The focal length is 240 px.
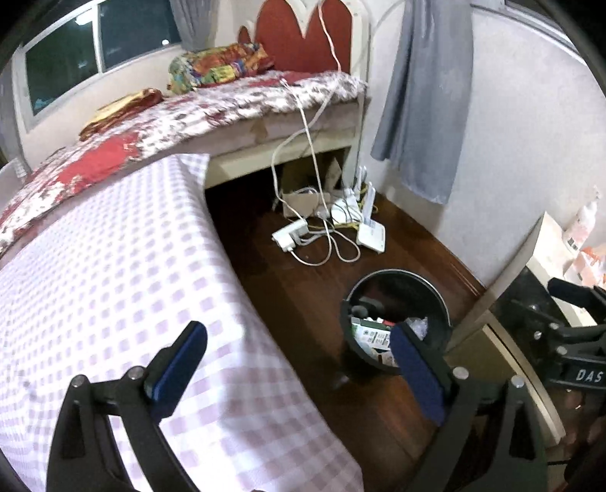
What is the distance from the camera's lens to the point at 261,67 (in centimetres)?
108.2

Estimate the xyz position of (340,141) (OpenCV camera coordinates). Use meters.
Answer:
(0.156, -0.431, 0.885)

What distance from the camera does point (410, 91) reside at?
0.482m

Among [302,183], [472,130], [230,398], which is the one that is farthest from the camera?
[302,183]

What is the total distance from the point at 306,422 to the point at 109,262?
0.354 meters

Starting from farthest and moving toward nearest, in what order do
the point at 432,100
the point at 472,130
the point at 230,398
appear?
1. the point at 472,130
2. the point at 432,100
3. the point at 230,398

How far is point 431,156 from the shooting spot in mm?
510

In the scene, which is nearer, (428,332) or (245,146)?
(428,332)

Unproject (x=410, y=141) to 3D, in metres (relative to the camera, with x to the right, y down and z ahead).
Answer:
(0.295, -0.291, 0.548)

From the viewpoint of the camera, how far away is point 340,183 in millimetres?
1122

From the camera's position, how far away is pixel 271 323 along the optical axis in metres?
0.665

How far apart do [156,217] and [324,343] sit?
1.748 ft

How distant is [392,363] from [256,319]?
0.369 metres

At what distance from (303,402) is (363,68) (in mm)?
1016

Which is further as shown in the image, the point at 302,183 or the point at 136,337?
the point at 302,183

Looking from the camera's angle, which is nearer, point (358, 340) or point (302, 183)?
point (358, 340)

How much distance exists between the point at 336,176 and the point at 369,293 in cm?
54.8

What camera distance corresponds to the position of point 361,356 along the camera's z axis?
371mm

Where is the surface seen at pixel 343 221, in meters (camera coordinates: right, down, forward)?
(0.164, -0.099, 0.933)

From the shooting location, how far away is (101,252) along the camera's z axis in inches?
11.26

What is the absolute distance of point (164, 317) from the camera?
8.33 inches

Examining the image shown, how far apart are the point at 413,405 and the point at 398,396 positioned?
0.194 ft

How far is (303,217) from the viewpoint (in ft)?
3.118
